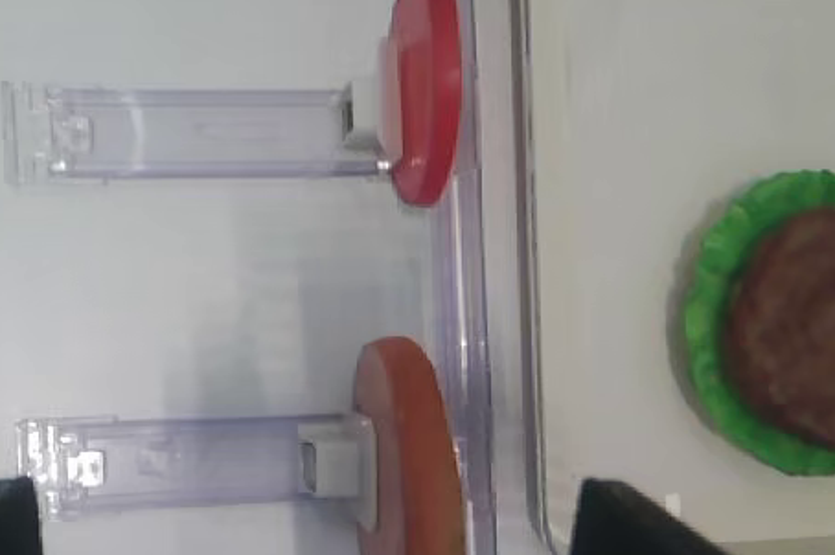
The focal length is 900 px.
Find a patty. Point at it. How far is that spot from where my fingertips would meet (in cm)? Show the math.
Where the fingertips would meet: at (307, 513), depth ~ 12.1 cm
Patty: at (806, 317), depth ~ 34.1 cm
Ahead = object depth - fingertip depth = 34.1 - 12.1 = 22.0 cm
Right of the fingertips ~ 18.9 cm
Down from the fingertips ~ -2.4 cm
Distance = sqrt(ahead**2 + right**2 + down**2) = sqrt(22.0**2 + 18.9**2 + (-2.4)**2) = 29.1 cm
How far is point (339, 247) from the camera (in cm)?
36.3
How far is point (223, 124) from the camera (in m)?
0.36
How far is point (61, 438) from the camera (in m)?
0.34
